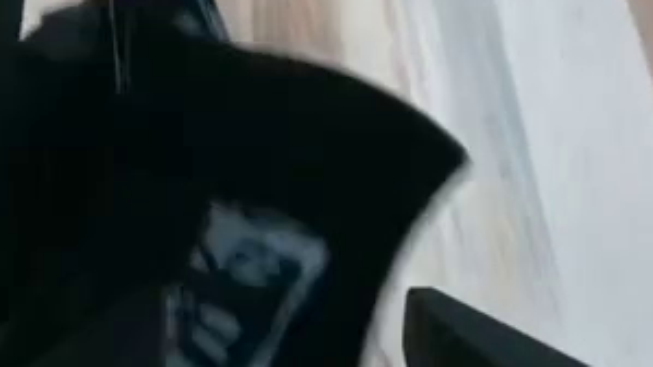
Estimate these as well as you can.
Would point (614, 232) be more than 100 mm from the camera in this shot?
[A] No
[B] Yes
[B] Yes
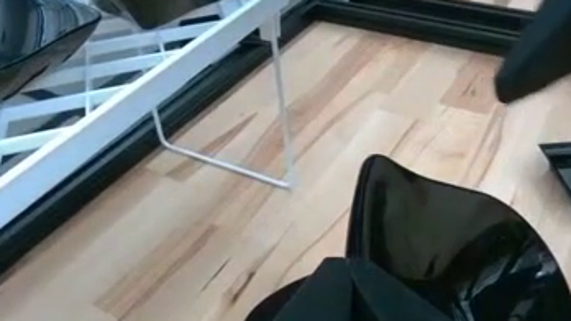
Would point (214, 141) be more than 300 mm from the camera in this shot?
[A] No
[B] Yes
[B] Yes
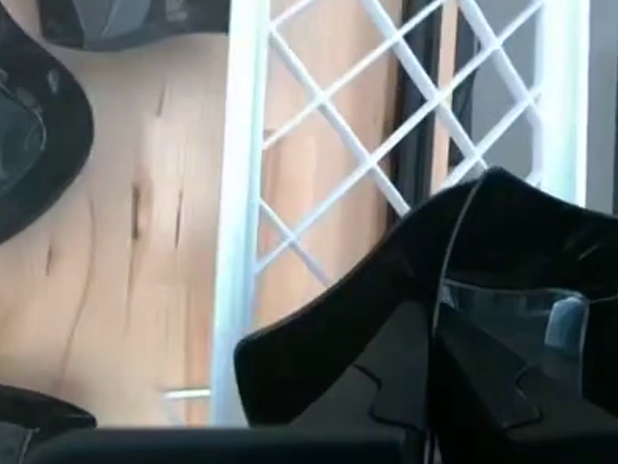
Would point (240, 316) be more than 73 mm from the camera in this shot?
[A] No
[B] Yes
[B] Yes
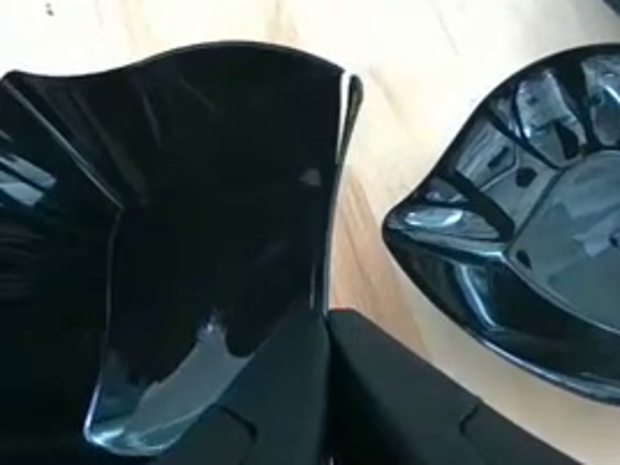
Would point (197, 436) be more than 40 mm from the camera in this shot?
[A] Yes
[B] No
[A] Yes
